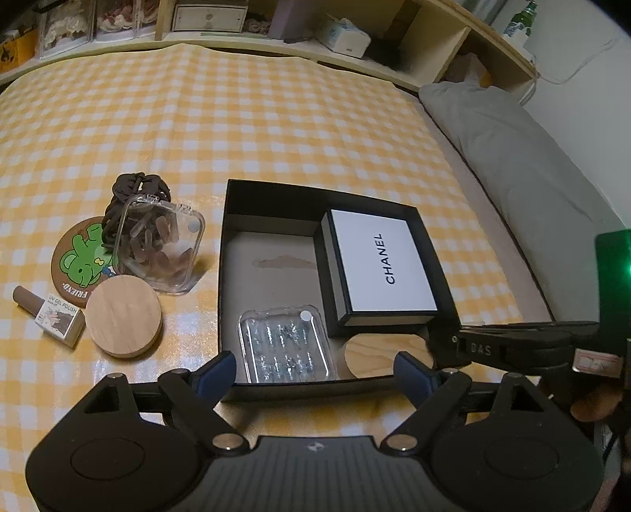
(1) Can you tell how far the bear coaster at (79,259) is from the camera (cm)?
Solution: 20.8 centimeters.
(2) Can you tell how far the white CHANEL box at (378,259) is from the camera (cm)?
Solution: 26.3 centimeters.
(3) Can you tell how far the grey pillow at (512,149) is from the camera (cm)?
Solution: 47.8 centimeters.
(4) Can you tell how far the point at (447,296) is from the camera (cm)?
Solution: 25.0 centimeters.
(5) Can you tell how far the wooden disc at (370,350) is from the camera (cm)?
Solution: 24.3 centimeters.
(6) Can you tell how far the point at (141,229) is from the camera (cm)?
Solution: 21.0 centimeters.
